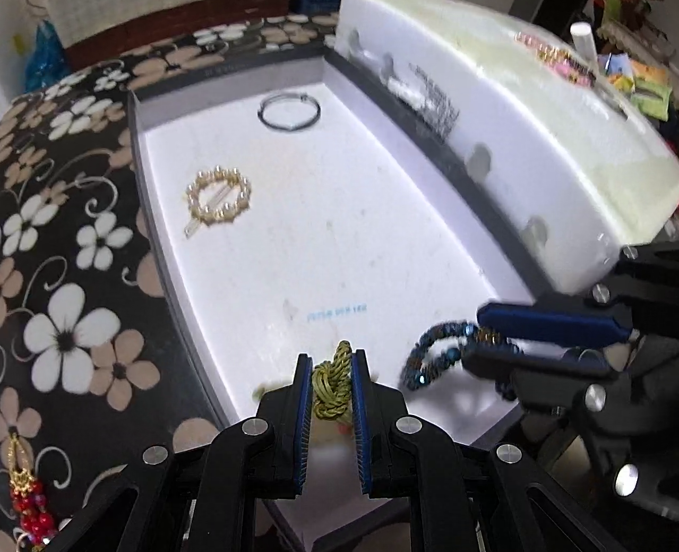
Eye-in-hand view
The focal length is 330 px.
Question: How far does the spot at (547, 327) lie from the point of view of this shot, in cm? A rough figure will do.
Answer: 10cm

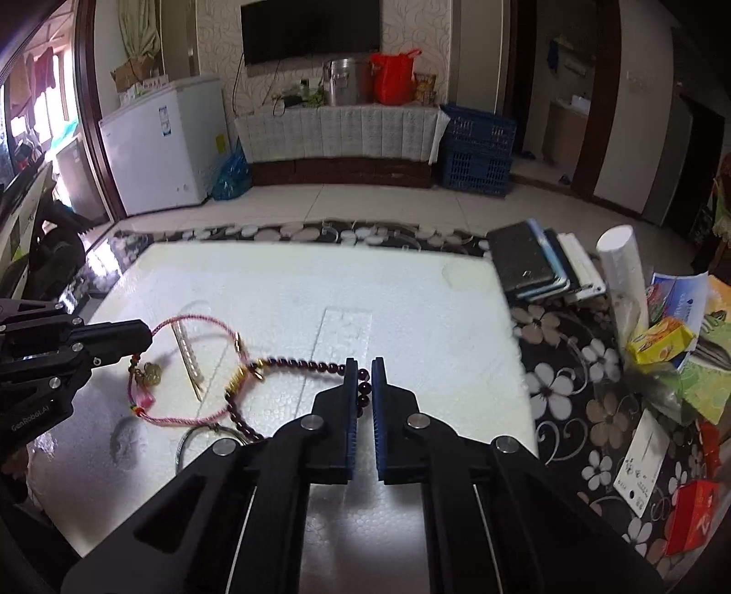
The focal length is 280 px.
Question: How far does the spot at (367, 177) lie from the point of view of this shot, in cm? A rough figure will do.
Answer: 153cm

